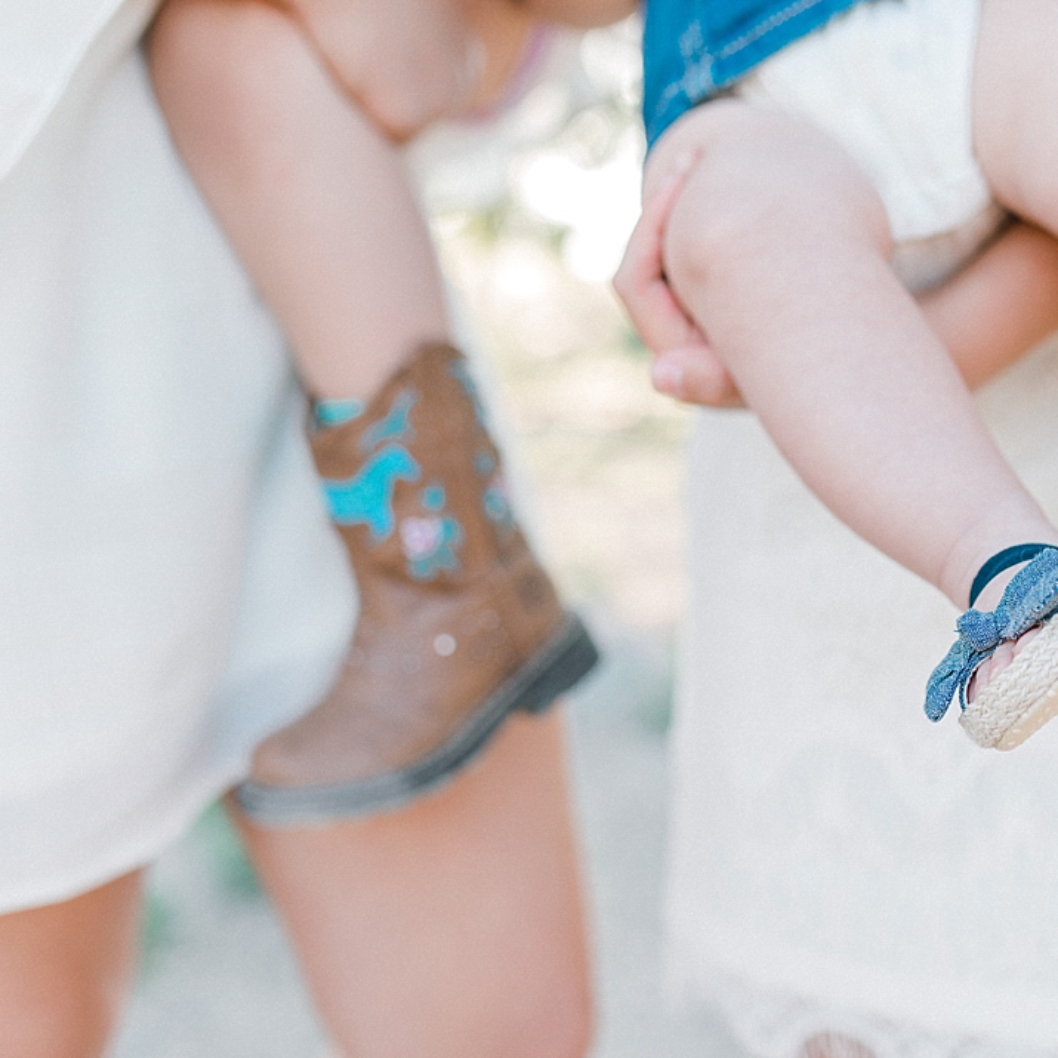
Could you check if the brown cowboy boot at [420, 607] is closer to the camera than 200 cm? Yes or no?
Yes
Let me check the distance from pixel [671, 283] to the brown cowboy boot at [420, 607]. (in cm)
19.4 cm
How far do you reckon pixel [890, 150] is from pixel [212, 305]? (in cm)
30.4 cm
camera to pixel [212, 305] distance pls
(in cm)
85.2 cm
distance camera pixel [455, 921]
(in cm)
91.3 cm
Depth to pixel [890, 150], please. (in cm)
72.8 cm
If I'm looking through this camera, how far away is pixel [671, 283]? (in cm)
72.6 cm
